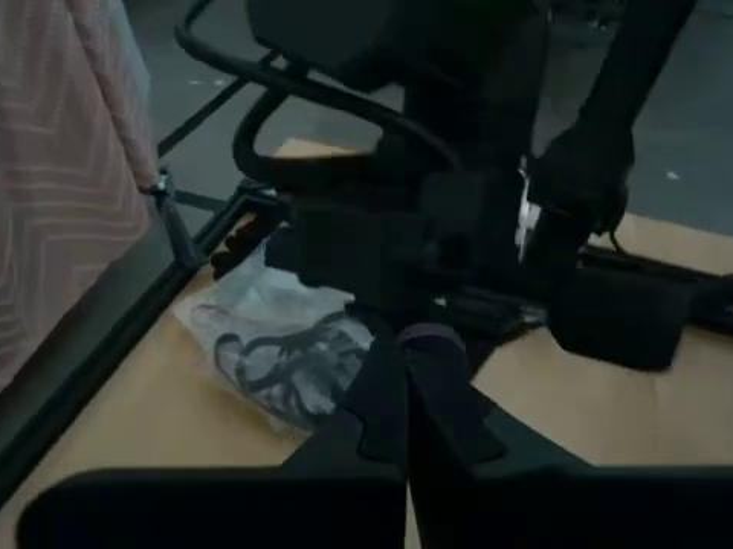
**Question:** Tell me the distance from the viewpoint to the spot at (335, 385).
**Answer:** around 410 millimeters

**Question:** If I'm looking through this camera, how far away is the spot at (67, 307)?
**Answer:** around 1175 millimeters

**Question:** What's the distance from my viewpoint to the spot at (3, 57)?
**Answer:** around 867 millimeters

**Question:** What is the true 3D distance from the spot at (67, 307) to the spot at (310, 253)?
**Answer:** around 1230 millimeters

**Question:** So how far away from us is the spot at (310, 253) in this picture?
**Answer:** around 169 millimeters

